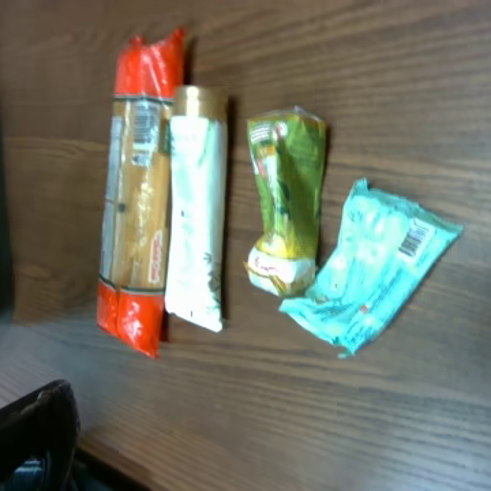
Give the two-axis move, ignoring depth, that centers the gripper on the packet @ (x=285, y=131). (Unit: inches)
Left by 0.2 inches, up by 0.5 inches.

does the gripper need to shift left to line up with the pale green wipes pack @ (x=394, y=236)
Nope.

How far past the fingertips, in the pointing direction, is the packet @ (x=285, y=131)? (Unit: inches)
10.0 inches.

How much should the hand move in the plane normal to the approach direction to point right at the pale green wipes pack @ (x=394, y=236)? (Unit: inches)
Right by 2.8 inches, down by 2.1 inches.

